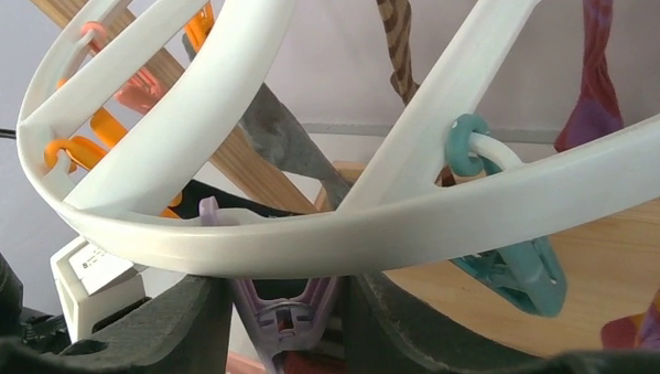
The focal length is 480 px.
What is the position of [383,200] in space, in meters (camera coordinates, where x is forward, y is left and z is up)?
(0.103, -0.011, -0.003)

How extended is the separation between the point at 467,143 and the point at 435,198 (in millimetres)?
26

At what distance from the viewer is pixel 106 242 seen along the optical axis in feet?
0.379

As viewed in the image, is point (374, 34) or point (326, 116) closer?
point (374, 34)

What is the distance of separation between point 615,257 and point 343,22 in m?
0.429

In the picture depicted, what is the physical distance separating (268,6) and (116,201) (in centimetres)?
7.8

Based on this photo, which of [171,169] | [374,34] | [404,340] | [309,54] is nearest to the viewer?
[404,340]

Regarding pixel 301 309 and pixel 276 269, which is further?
pixel 301 309

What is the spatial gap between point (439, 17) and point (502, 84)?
122 millimetres

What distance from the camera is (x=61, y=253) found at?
0.747 ft

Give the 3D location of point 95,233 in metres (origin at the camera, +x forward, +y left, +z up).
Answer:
(0.117, 0.060, -0.012)

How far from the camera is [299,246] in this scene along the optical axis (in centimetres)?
9.6

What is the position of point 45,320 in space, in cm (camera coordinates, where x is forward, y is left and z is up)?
(26.6, 16.9, -7.9)

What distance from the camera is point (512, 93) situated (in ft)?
2.081

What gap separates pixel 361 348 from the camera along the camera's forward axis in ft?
0.328

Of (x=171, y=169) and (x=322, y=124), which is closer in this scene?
(x=171, y=169)

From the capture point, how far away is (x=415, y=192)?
0.105 m

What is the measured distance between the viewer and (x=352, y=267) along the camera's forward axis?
97 millimetres

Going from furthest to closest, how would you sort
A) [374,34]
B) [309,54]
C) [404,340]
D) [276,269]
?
[309,54] → [374,34] → [276,269] → [404,340]

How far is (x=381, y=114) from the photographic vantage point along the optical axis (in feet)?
2.534

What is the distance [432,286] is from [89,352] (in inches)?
21.56

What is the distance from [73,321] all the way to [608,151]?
236mm

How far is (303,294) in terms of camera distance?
14.0 centimetres
